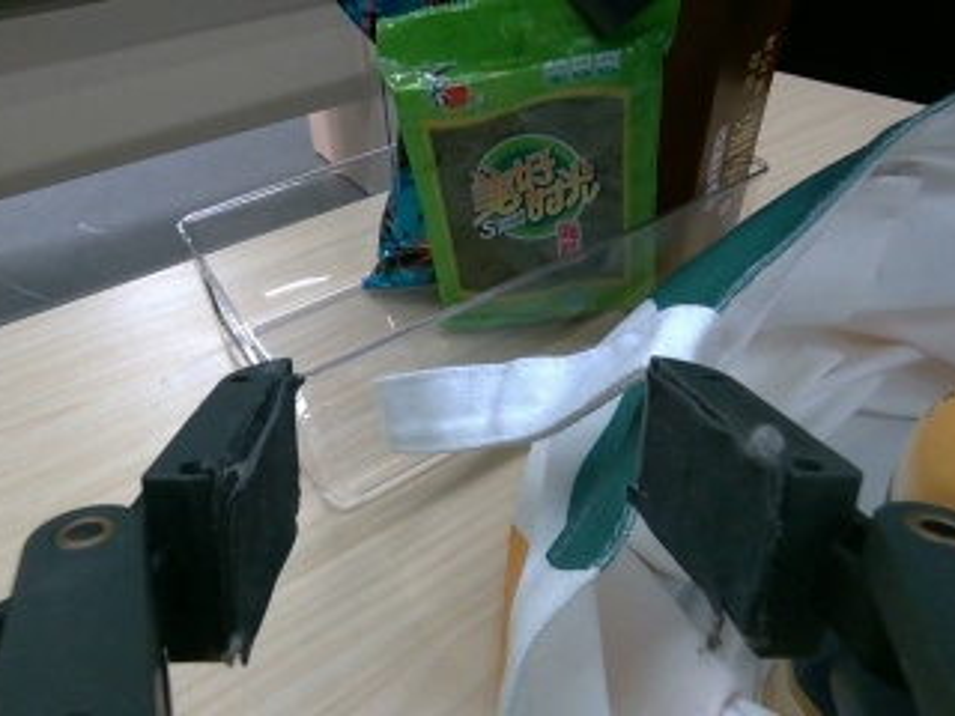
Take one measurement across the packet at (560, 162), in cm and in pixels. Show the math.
Real span ≈ 10.6 cm
Endpoints: (413, 162), (658, 162)
Apparent span = 658 - 413 = 245 px
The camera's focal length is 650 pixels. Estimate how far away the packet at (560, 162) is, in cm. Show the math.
Depth = focal length · real span / apparent span = 650 · 10.6 / 245 = 28.1 cm
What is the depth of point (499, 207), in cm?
29.8
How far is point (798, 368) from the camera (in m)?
0.270
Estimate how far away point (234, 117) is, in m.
1.476
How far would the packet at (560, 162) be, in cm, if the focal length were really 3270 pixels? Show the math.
Depth = focal length · real span / apparent span = 3270 · 10.6 / 245 = 141.5 cm
